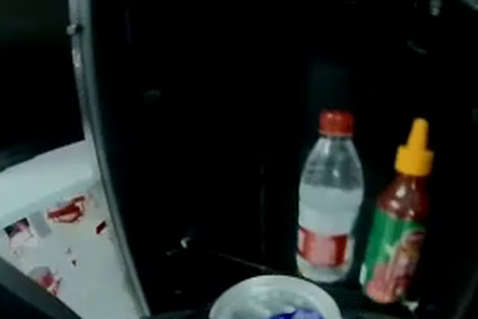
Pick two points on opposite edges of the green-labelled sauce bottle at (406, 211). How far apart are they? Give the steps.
Physical span ≈ 4.6 cm
Endpoints: (374, 204), (426, 216)
Span in pixels = sqrt((426 - 374)^2 + (216 - 204)^2) = 53 px
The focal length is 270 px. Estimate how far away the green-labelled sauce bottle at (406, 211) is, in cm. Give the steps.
Distance from the camera = focal length * physical span / span in pixels = 270 * 4.6 / 53 = 23.4 cm
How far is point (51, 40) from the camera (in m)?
0.45
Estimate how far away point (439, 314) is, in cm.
18.7
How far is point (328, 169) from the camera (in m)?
0.25
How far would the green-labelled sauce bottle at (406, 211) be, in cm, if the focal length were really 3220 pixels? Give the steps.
Distance from the camera = focal length * physical span / span in pixels = 3220 * 4.6 / 53 = 279.5 cm
